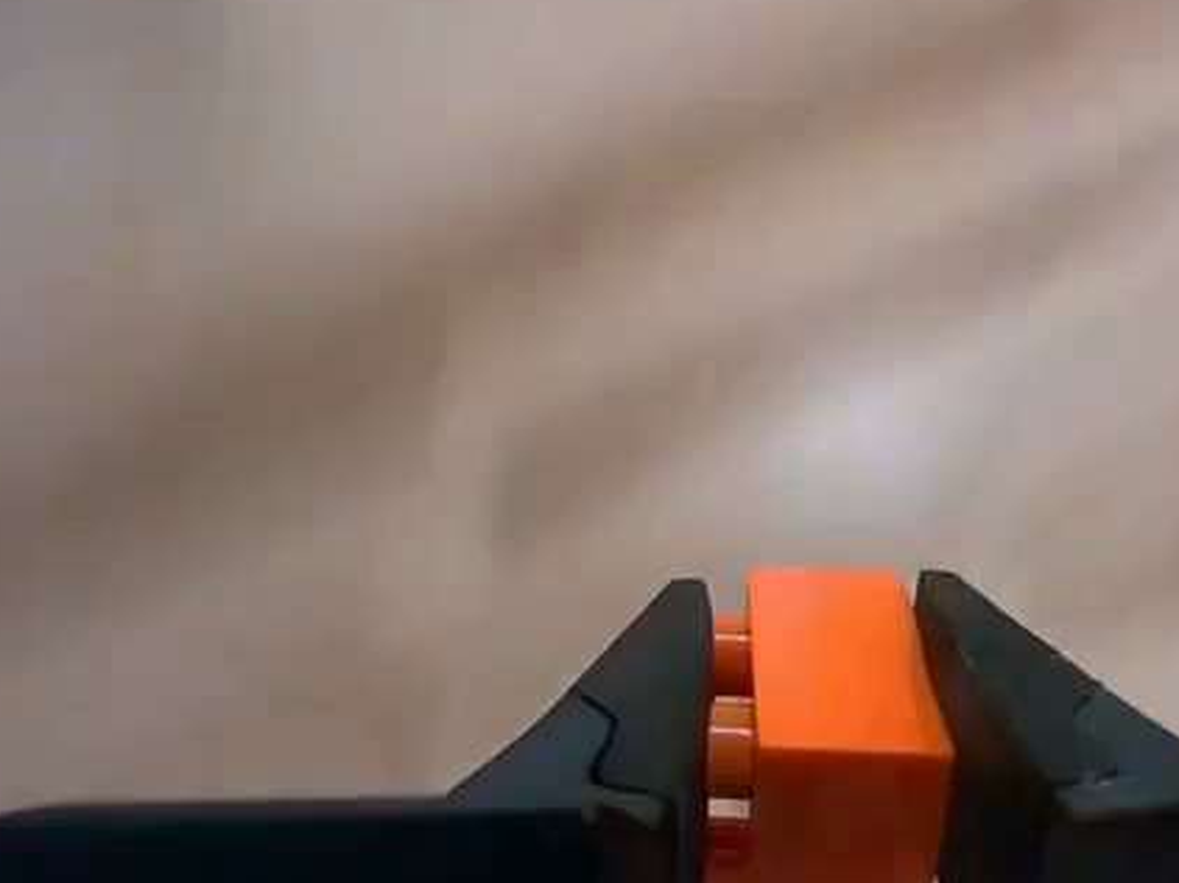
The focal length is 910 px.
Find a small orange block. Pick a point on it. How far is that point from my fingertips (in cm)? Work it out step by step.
Where the fingertips would meet: pixel (804, 627), depth ≈ 11.0 cm
Small orange block: pixel (856, 744), depth ≈ 7.8 cm
Forward = object depth - fingertip depth = 7.8 - 11.0 = -3.2 cm
Right of the fingertips ≈ 0.2 cm
Down from the fingertips ≈ 0.5 cm
Distance = sqrt(forward^2 + right^2 + down^2) = sqrt((-3.2)^2 + 0.2^2 + 0.5^2) = 3.2 cm
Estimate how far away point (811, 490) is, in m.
0.238
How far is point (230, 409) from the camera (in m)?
0.213
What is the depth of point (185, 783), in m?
0.210
